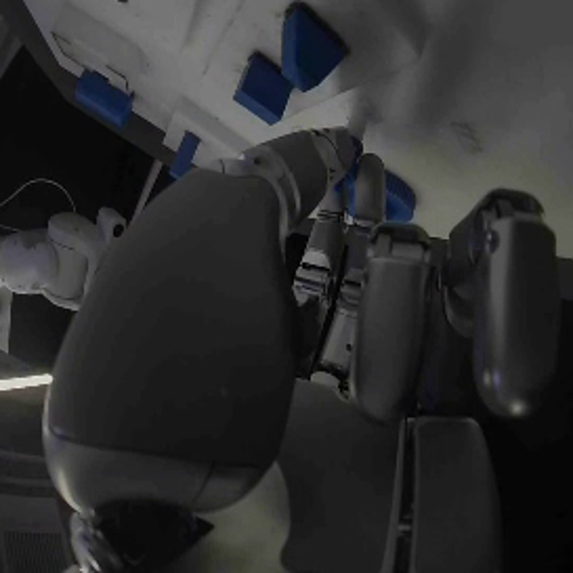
nearest to cam (point <28, 137>|point <196, 114>): Point <196, 114>.
viewer distance to point <112, 47>: 5.6 in.
lens-to-point <485, 22> distance: 2.2 in.
point <494, 51> depth estimate: 2.5 in.
point <7, 103> compared to point <435, 179>, nearer: Point <435, 179>.
range point <7, 103> to point <196, 114>: 65.7 in.
